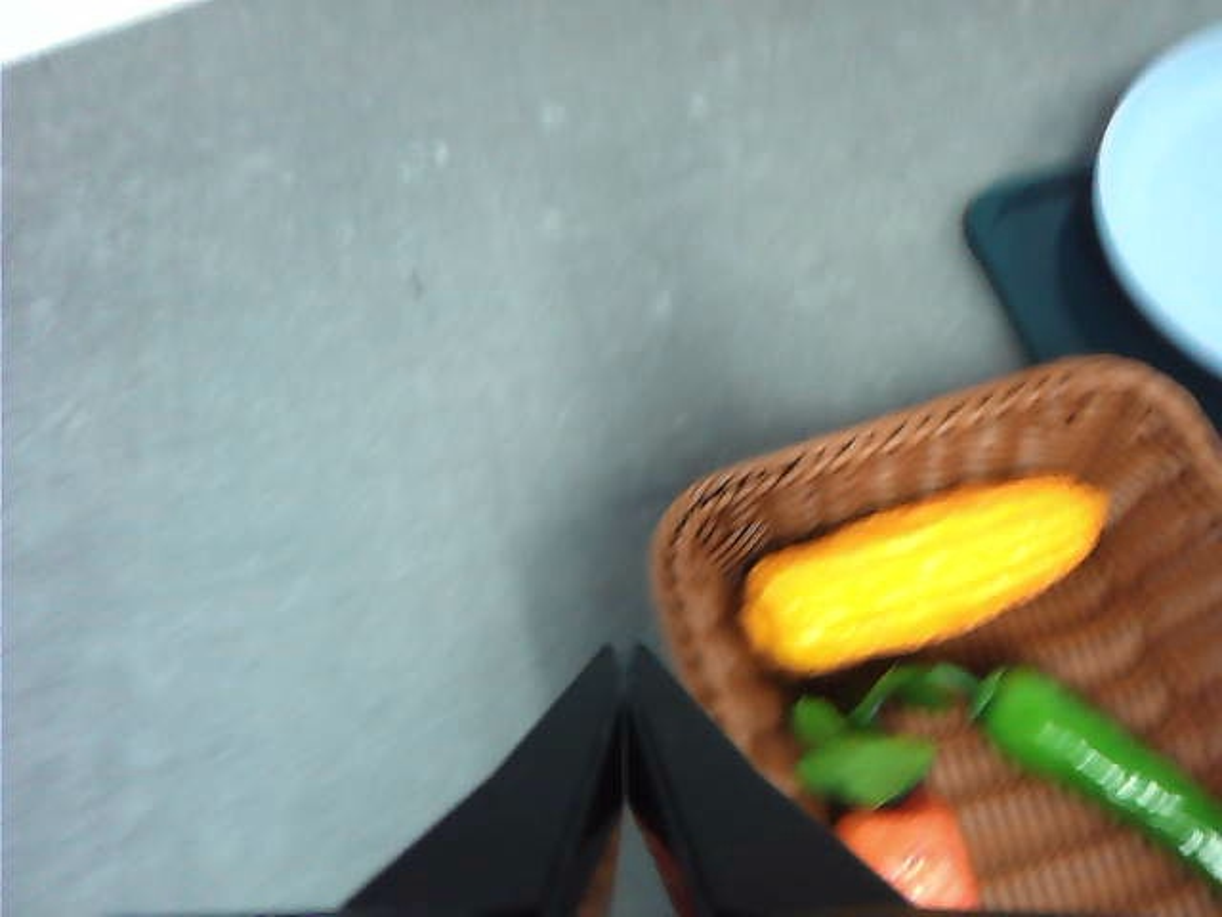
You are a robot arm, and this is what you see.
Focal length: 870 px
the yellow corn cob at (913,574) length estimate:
13.8 cm
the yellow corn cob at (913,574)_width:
4.8 cm
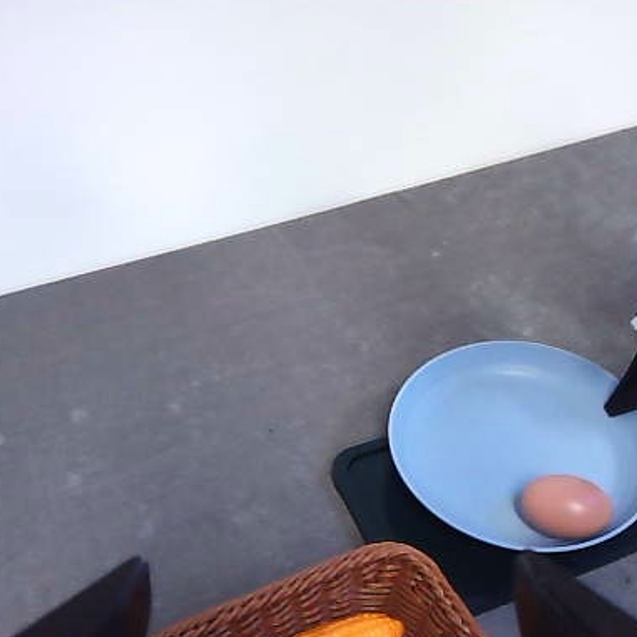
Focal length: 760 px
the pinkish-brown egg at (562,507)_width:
6.5 cm
